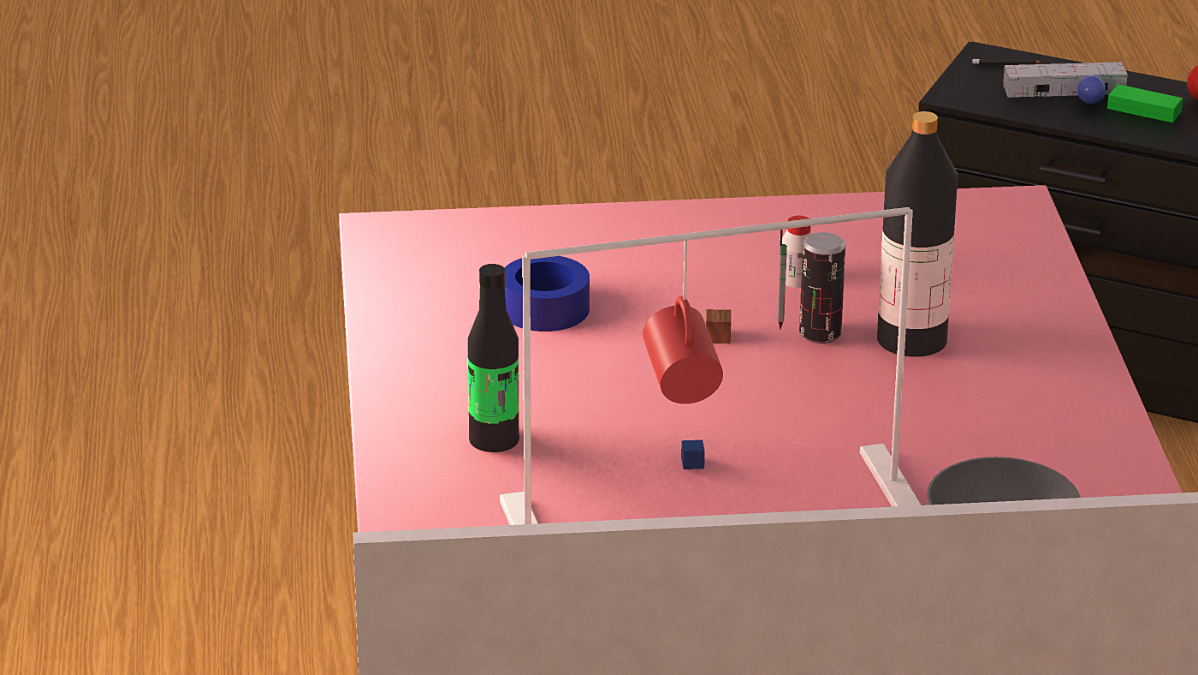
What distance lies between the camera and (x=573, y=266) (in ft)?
14.242

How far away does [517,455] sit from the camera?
4.044 meters

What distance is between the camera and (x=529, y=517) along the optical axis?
3.873m

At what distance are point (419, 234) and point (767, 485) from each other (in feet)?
2.451

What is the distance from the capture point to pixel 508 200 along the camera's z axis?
20.730 feet

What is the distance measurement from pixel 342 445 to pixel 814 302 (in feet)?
4.994

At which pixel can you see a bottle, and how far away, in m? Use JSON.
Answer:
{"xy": [493, 368], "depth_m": 3.991}

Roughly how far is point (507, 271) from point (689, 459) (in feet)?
1.472

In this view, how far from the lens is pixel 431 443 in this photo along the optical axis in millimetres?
4066

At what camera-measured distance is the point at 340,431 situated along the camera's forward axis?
562.0cm

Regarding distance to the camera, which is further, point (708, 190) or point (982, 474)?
point (708, 190)

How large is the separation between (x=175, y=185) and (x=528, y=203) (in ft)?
2.173

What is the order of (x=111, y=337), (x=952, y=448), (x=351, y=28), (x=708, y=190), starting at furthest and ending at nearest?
1. (x=351, y=28)
2. (x=708, y=190)
3. (x=111, y=337)
4. (x=952, y=448)

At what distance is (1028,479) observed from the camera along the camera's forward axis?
3.923 m

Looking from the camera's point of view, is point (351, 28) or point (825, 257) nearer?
point (825, 257)

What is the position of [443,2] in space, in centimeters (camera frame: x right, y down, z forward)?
(-32.2, -69.5, 707.2)

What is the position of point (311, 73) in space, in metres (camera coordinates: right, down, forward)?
(-0.571, -0.525, 6.779)

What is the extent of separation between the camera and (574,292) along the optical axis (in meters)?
4.284
